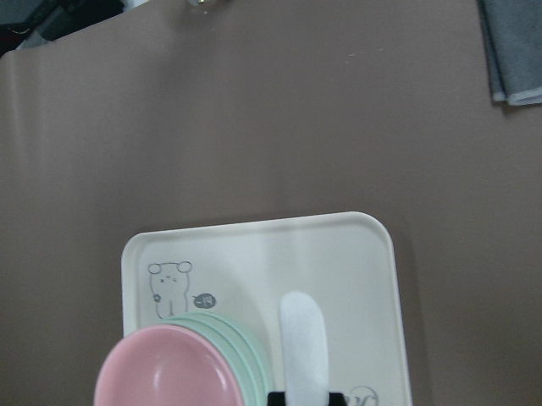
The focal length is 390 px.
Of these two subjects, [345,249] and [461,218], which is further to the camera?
[345,249]

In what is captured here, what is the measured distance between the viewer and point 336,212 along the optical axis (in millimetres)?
378

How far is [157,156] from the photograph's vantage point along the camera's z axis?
0.469 m

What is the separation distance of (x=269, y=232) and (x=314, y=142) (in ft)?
0.334

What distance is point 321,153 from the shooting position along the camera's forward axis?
15.34 inches

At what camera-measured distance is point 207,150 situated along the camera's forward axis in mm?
442

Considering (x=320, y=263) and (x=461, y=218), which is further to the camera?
(x=320, y=263)

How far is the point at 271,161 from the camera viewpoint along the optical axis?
410mm

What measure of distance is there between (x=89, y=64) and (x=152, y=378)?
408 millimetres

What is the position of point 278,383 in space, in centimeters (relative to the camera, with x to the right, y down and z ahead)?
(0.6, 17.6, 37.8)

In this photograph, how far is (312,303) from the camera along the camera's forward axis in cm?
15.8

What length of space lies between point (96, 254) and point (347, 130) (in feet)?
1.122

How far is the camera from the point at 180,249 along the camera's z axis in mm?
441

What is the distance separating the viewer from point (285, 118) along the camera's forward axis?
16.05 inches

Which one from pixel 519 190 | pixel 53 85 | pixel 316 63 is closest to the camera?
pixel 519 190

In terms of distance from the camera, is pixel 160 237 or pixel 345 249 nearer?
pixel 345 249

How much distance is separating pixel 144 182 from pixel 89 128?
0.398 feet

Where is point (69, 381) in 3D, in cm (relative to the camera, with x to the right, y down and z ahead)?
(-25.3, 22.6, 48.9)

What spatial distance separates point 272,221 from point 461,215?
6.86 inches

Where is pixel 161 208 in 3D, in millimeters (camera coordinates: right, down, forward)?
(-130, 8, 459)

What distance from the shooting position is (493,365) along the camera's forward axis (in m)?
0.316

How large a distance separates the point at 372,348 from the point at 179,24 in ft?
1.373

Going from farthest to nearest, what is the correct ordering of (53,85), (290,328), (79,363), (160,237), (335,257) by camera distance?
1. (53,85)
2. (79,363)
3. (160,237)
4. (335,257)
5. (290,328)
